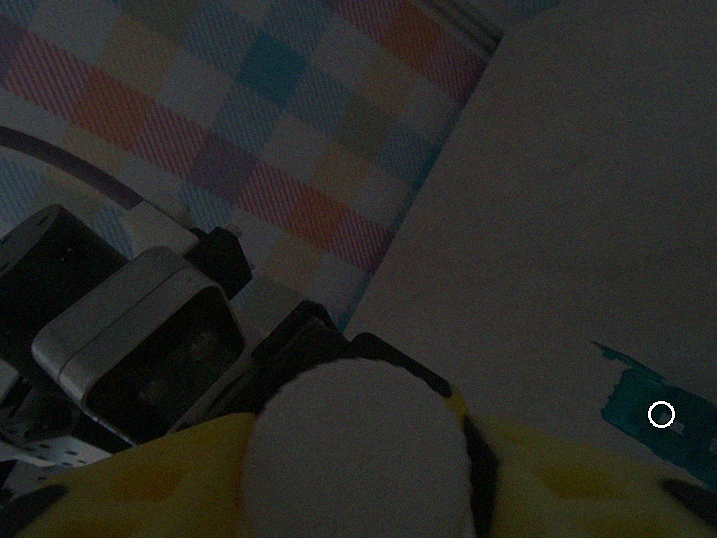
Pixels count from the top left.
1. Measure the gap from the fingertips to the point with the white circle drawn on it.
247 mm
